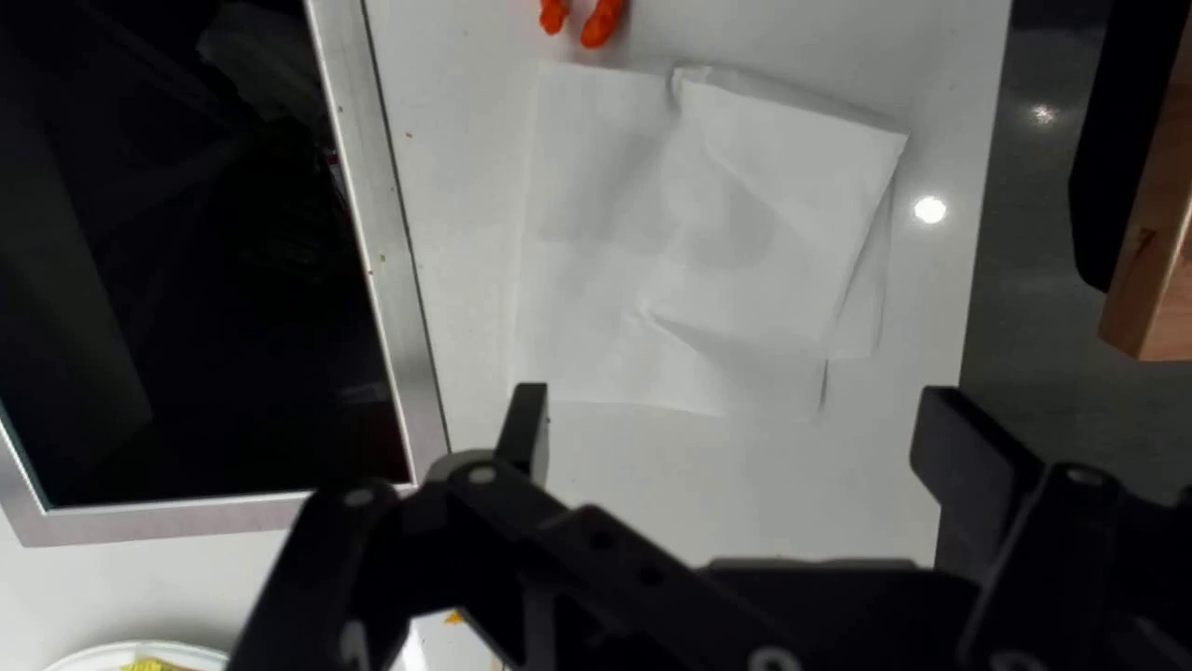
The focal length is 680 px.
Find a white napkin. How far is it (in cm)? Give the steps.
Position in the image: (710, 184)
Edge pixels: (691, 411), (725, 71)
Size in pixels = sqrt((725 - 691)^2 + (411 - 71)^2) = 342 px
Physical size ≈ 12.5 cm
Distance from the camera = focal length * physical size / size in pixels = 680 * 12.5 / 342 = 24.9 cm
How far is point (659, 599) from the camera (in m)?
0.08
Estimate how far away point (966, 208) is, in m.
0.24
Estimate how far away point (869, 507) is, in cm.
29.3
